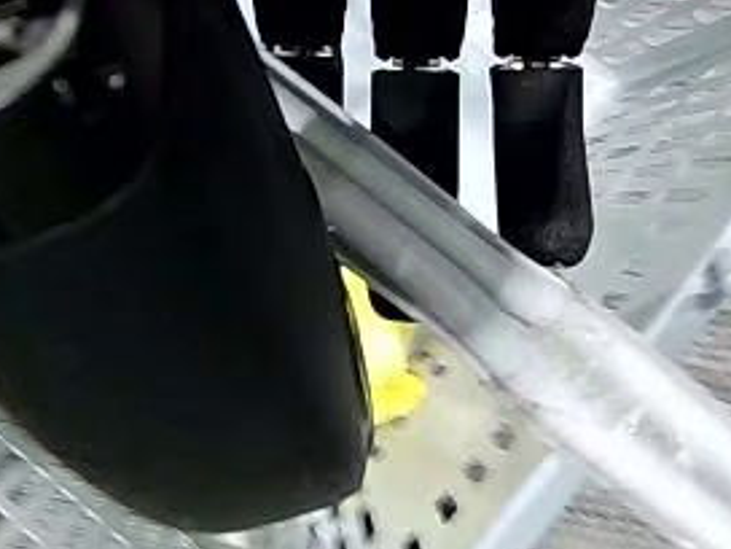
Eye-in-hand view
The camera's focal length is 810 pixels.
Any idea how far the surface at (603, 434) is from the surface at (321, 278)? 52mm
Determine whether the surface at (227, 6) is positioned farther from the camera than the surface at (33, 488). no
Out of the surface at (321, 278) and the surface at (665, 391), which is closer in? the surface at (321, 278)
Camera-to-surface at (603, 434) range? 117mm
